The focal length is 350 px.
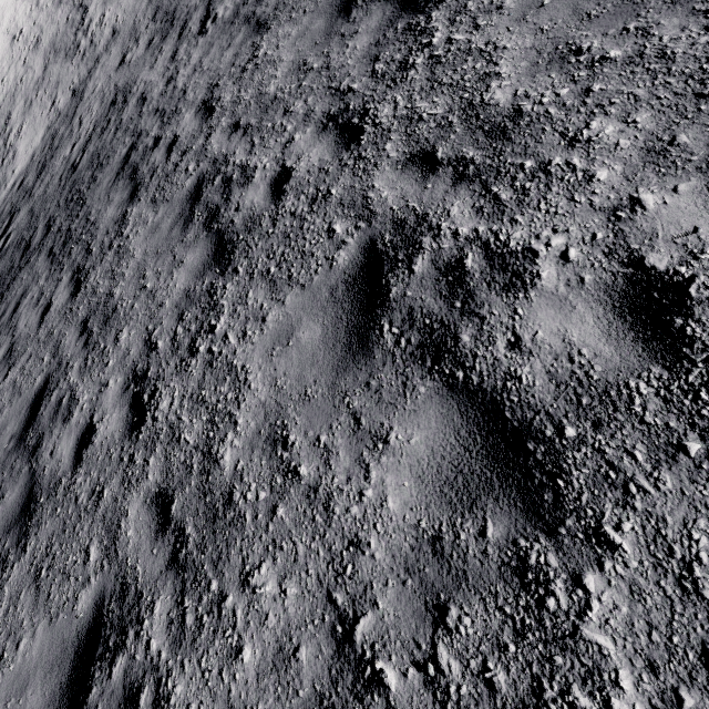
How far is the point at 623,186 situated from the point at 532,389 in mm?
1538

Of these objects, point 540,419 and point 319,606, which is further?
point 319,606

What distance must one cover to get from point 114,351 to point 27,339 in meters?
3.55

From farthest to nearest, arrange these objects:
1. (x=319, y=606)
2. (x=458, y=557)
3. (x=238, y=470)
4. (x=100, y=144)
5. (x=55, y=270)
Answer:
(x=100, y=144)
(x=55, y=270)
(x=238, y=470)
(x=319, y=606)
(x=458, y=557)

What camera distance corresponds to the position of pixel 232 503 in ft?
9.71

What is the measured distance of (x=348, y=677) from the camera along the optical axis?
207 cm

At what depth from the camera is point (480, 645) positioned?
1.83 m

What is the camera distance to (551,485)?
76.6 inches

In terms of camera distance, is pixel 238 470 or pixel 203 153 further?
pixel 203 153

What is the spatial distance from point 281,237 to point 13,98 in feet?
69.6

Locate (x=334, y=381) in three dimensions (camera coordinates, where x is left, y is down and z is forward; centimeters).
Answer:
(17, 22, 293)

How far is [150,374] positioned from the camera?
431 centimetres

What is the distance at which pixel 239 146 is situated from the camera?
5.51 m

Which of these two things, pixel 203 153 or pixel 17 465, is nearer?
pixel 17 465

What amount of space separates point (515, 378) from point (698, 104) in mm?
2211

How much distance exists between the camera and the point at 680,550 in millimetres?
1621

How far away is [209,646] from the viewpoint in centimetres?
256

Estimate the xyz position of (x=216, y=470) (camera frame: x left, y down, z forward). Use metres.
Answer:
(1.24, 1.04, 3.19)

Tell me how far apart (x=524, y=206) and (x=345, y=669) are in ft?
10.9

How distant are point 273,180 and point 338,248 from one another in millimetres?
1909

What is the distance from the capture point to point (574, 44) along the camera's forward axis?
306 centimetres

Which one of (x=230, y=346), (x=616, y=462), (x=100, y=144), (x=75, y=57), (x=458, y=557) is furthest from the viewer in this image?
(x=75, y=57)

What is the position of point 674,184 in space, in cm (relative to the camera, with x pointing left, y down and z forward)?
(-202, -107, 224)
